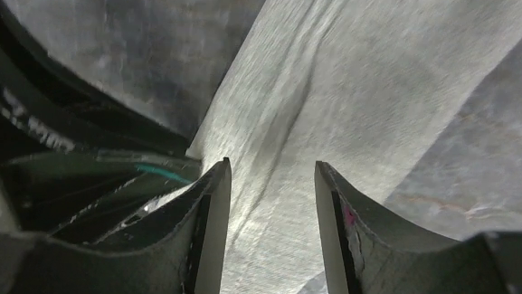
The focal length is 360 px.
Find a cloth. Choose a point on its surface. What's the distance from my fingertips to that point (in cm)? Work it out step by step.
Where the fingertips would meet: pixel (272, 169), depth ≈ 14.9 cm
Cloth: pixel (398, 1), depth ≈ 14.5 cm
Ahead = object depth - fingertip depth = 14.5 - 14.9 = -0.4 cm
Right of the fingertips ≈ 5.2 cm
Down from the fingertips ≈ -7.0 cm
Straight-line distance = √(ahead² + right² + down²) = √((-0.4)² + 5.2² + (-7.0)²) = 8.7 cm
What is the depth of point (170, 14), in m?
0.168
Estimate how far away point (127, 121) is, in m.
0.160
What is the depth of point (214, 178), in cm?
12.1
